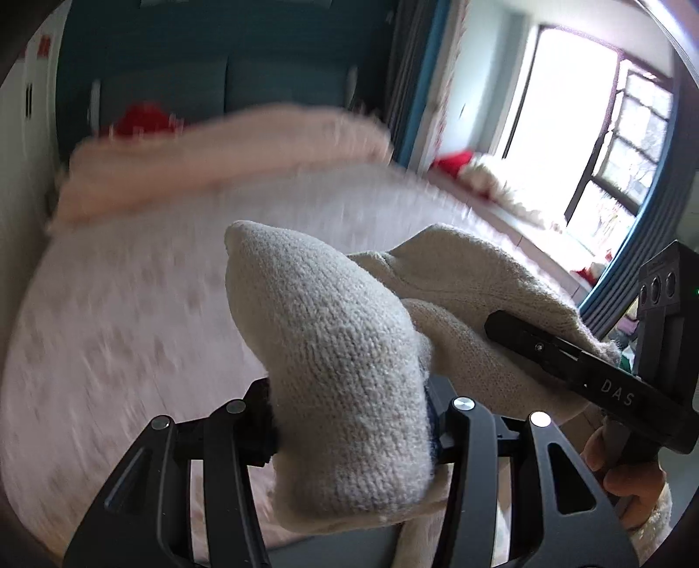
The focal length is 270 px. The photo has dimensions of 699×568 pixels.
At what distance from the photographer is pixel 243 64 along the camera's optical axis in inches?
47.88

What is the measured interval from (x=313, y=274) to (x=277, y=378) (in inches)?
1.47

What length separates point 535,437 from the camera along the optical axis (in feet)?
0.183

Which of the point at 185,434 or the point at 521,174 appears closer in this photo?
the point at 185,434

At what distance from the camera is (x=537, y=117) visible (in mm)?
1633

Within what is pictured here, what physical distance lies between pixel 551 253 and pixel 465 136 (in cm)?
129.2

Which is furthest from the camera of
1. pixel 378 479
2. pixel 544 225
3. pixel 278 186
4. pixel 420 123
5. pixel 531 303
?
pixel 420 123

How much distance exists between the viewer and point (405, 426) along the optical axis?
7.0cm

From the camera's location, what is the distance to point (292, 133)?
1163mm

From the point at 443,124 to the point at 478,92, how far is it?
57.0cm

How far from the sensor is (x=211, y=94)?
121.9 centimetres

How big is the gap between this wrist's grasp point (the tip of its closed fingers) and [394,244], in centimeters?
70.2

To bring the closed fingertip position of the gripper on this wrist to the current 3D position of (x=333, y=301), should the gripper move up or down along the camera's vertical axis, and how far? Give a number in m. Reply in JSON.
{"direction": "up", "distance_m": 0.029}

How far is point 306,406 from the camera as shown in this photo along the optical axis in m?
0.072

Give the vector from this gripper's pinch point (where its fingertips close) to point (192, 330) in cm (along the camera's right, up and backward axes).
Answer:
(-29.4, -5.3, -31.1)

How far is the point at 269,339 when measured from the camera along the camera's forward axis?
83 millimetres

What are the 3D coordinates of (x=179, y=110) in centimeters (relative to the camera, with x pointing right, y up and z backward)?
(-105.2, 107.6, -115.6)

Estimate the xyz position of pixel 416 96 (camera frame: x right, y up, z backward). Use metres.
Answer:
(0.503, 1.390, -1.589)

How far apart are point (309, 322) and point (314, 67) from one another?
210.8cm

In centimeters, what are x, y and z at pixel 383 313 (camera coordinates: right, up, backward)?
(1.1, -0.9, -8.8)

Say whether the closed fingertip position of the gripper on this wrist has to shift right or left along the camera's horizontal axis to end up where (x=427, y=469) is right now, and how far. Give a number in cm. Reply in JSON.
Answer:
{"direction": "right", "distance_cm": 2.4}

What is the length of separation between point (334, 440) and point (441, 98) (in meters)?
2.170

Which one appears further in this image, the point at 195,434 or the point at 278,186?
the point at 278,186

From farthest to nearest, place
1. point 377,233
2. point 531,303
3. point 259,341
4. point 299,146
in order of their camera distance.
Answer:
point 299,146 → point 377,233 → point 531,303 → point 259,341

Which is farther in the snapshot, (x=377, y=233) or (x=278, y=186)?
(x=278, y=186)

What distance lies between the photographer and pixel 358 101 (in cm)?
180.9

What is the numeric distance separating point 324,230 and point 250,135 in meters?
0.693
